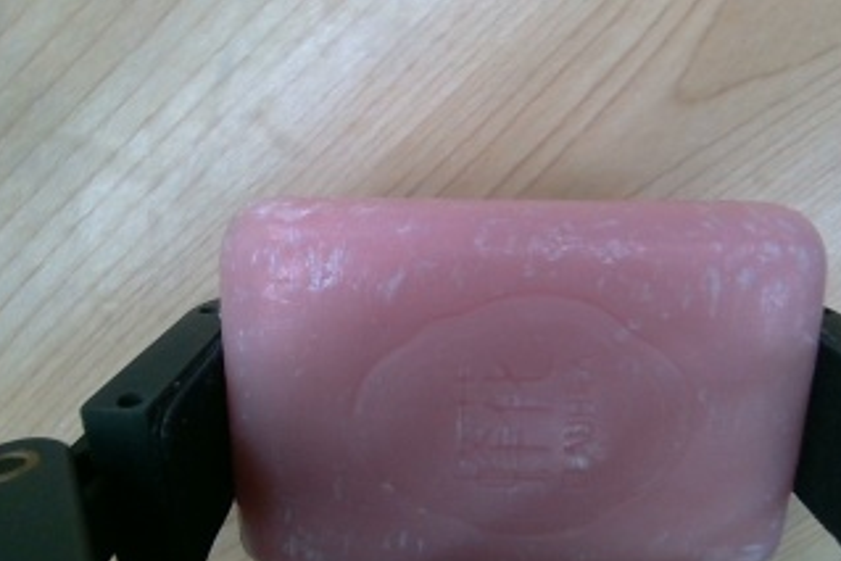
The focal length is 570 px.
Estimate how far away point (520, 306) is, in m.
0.06
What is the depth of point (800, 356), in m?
0.07
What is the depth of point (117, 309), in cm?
11.6
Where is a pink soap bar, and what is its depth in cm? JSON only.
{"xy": [518, 367], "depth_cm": 6.5}
